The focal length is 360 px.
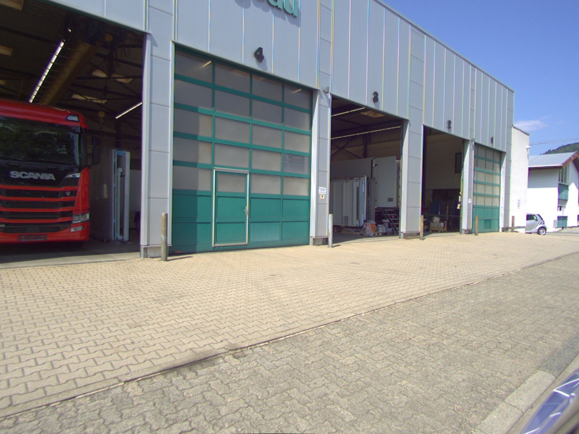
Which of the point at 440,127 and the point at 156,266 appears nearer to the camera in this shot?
the point at 156,266

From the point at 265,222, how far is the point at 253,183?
1120 mm

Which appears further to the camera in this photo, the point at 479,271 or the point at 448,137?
the point at 448,137

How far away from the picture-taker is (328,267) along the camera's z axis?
25.4 ft

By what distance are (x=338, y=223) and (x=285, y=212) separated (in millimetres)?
7646

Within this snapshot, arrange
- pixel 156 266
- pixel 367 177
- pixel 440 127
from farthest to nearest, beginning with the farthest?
pixel 367 177, pixel 440 127, pixel 156 266

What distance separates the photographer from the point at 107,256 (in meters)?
7.77

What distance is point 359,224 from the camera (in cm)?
1703

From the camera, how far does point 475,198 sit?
19.9m

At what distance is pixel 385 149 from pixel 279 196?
21446mm

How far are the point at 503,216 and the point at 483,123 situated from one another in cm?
618

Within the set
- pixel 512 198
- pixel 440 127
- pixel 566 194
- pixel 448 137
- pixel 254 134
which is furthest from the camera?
pixel 566 194

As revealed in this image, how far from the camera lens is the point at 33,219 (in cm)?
769

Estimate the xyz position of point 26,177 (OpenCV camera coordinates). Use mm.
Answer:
(-5723, -838, 7605)

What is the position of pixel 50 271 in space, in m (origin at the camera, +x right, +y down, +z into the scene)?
(-4.19, 0.92, 6.16)

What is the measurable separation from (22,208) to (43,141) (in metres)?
2.53

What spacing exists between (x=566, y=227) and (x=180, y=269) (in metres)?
36.5

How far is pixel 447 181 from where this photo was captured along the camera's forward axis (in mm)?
26079

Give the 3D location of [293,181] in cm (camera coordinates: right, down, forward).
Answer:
(12, -103, 1092)

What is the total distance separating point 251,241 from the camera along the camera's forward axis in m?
9.91

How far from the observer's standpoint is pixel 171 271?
6.64m

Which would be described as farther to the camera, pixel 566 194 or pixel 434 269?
pixel 566 194

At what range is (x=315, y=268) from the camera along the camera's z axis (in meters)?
7.53
